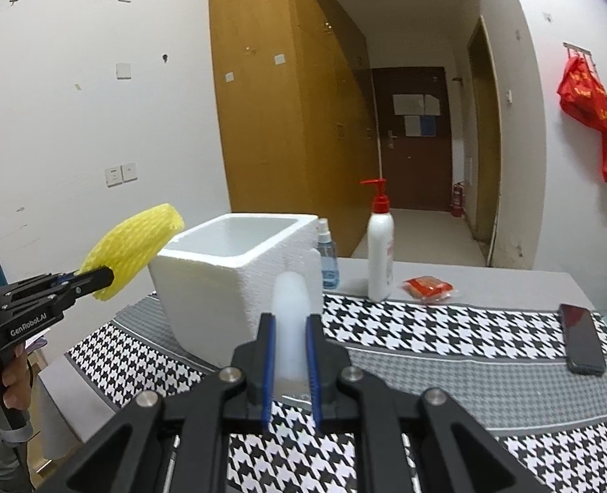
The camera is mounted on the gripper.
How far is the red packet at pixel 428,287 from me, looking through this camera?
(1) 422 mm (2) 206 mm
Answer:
1
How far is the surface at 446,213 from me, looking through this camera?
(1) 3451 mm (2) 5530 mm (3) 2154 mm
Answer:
1
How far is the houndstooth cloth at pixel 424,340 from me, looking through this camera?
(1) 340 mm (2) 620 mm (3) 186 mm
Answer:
1
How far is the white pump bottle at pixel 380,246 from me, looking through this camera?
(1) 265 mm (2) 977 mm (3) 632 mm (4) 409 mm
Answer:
4
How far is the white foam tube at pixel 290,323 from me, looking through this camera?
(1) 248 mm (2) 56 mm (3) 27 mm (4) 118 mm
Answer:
4
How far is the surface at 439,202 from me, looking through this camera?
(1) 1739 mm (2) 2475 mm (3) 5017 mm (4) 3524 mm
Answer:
4
